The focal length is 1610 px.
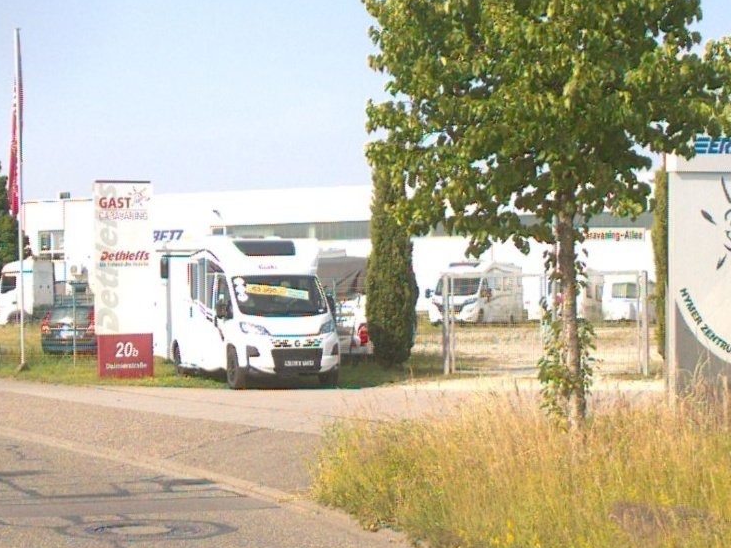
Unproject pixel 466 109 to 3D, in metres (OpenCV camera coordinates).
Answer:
(0.68, -1.06, 11.01)

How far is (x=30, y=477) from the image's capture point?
52.2 ft

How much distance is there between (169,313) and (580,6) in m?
24.5

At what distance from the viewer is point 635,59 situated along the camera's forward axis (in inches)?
464

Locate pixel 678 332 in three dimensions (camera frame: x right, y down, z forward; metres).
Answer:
(3.35, 0.60, 17.57)

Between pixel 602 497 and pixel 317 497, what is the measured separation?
15.4ft

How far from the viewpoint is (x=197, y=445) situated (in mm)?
18910

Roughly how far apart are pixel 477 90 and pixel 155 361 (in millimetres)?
28117

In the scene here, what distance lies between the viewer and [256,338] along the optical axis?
29.6m

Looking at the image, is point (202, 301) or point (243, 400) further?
point (202, 301)

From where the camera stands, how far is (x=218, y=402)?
25957mm

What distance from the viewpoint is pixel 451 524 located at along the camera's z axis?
35.4 feet

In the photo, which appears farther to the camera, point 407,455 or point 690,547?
point 407,455

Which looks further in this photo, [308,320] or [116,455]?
[308,320]

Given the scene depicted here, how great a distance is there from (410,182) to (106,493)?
14.6 ft

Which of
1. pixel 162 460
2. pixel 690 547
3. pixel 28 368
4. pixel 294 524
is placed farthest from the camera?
pixel 28 368

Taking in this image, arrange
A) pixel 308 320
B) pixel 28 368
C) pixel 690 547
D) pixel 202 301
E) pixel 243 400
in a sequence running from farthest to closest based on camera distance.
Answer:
pixel 28 368 → pixel 202 301 → pixel 308 320 → pixel 243 400 → pixel 690 547

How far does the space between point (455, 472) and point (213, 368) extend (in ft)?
66.9

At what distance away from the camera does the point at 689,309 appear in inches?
693

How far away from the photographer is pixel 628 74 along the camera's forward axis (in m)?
10.9

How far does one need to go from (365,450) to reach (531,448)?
9.81 feet

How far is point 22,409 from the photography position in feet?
87.6

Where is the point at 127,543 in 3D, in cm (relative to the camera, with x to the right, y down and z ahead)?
(-163, 176, 1096)
